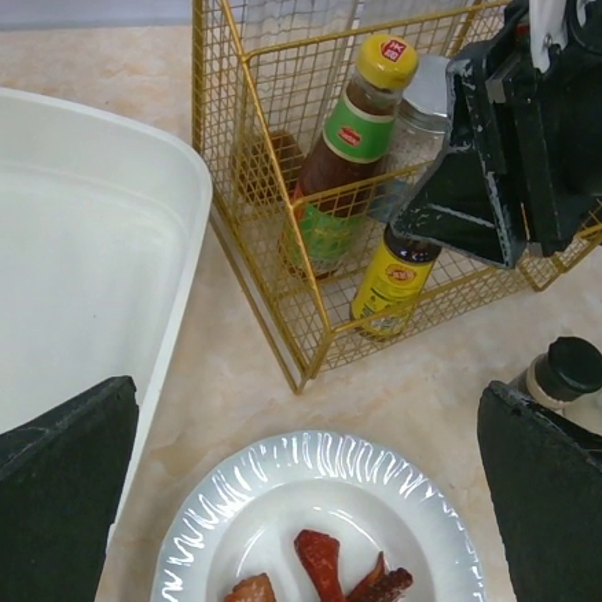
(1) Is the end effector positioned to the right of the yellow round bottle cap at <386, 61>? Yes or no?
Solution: No
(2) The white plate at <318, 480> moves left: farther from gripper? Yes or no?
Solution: No
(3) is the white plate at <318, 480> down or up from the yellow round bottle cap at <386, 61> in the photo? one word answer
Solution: Down
